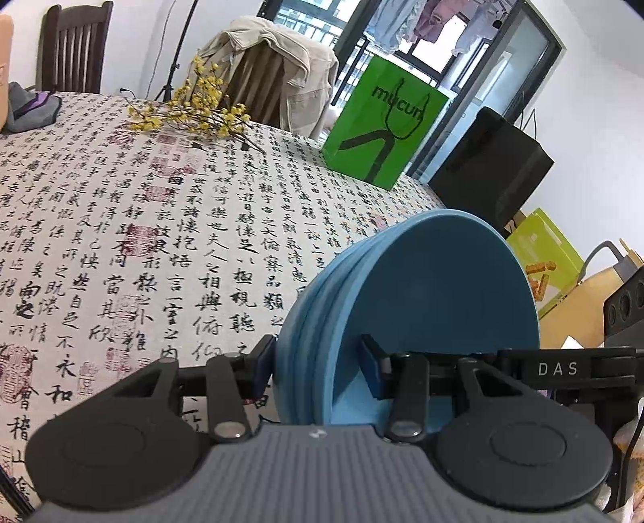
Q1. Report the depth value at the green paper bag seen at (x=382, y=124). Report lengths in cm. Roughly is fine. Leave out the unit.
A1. 59

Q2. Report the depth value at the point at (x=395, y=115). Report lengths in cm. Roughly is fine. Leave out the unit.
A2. 58

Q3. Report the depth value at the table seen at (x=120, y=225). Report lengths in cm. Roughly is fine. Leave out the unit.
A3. 31

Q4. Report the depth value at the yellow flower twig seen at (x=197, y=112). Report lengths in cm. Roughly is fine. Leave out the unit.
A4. 50

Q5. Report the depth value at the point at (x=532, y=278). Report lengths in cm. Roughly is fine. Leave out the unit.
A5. 62

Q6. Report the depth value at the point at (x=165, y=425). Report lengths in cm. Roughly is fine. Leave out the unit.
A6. 5

